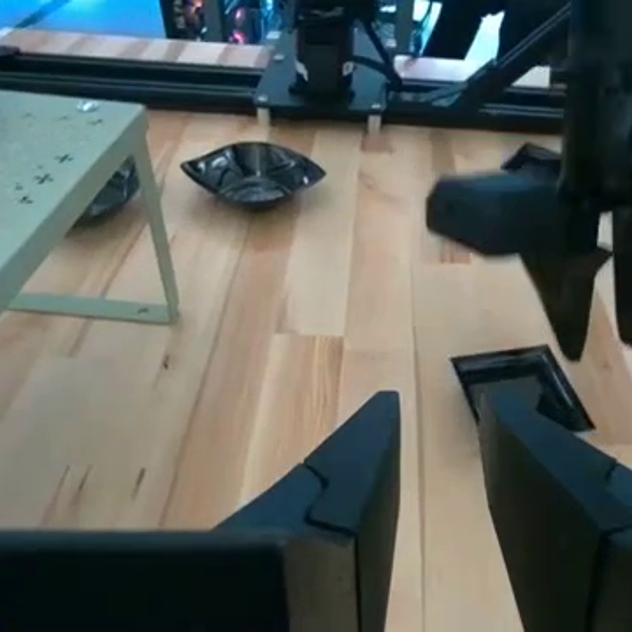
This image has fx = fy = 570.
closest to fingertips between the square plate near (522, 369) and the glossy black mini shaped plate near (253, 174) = The square plate.
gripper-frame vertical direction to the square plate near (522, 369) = Down.
